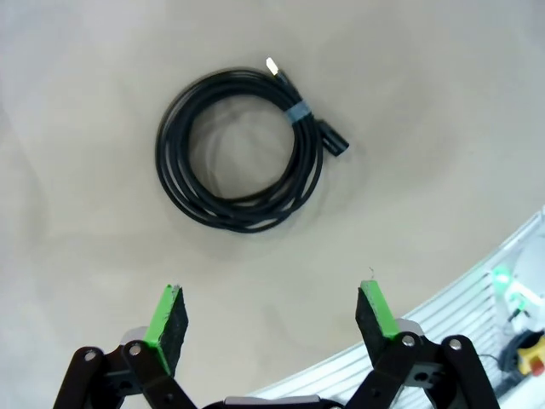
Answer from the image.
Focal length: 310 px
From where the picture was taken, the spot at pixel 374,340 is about 4.3 inches away.
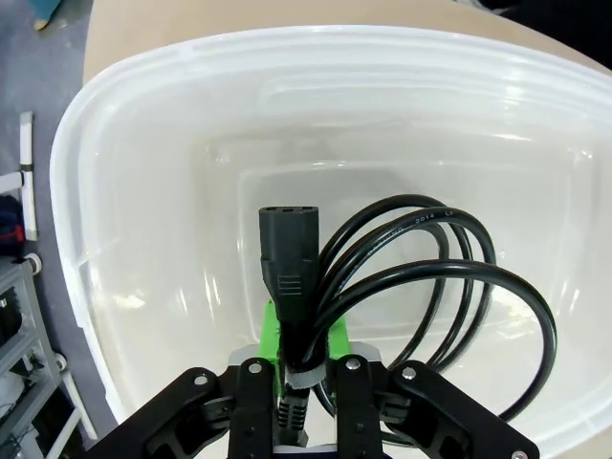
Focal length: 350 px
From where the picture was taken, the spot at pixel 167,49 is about 3.2 inches away.
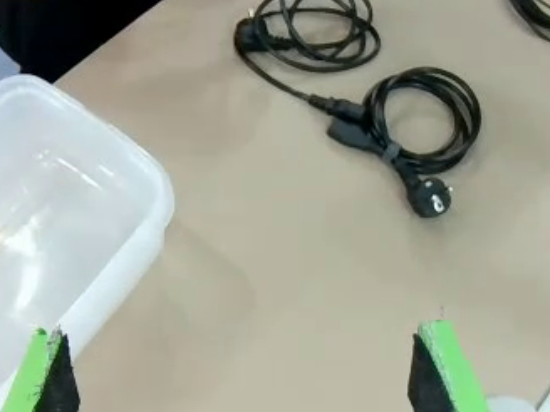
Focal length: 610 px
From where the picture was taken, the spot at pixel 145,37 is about 26.5 inches away.
